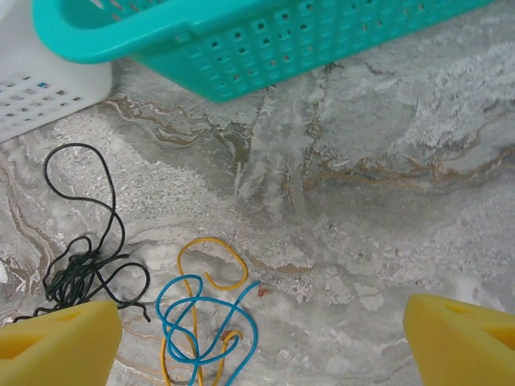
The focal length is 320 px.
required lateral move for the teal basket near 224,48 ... Left.
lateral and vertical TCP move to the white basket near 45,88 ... Left 0.13m; up 0.05m.
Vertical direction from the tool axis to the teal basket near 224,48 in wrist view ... Up.
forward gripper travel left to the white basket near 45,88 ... 0.13m.
